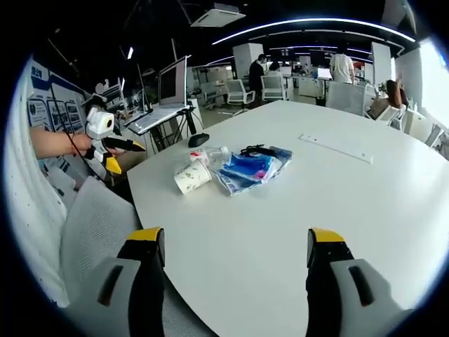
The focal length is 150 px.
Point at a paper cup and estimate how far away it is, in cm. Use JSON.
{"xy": [195, 175], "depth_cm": 34.5}
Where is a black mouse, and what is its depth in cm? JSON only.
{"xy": [197, 140], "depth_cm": 58.5}
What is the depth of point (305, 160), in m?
0.396
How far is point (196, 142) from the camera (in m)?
0.580
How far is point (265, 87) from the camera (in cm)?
273.8
